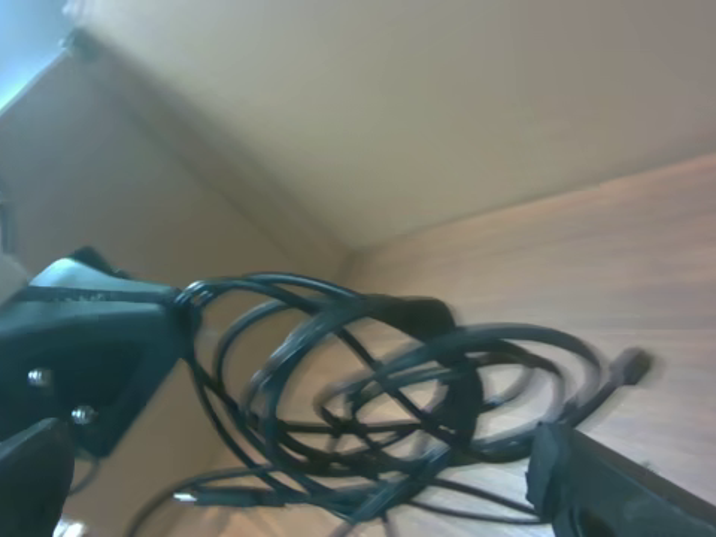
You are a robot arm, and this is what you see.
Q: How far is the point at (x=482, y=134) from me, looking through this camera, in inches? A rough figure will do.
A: Approximately 28 in.
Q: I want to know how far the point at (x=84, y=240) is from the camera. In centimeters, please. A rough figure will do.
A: Approximately 90 cm.
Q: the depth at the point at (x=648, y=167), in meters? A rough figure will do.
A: 0.63 m from the camera.
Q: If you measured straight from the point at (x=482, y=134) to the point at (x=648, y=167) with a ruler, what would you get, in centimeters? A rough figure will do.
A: Close to 21 cm.
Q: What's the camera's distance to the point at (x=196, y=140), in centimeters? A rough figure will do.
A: Its depth is about 103 cm.
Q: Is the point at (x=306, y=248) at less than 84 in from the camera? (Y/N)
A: Y
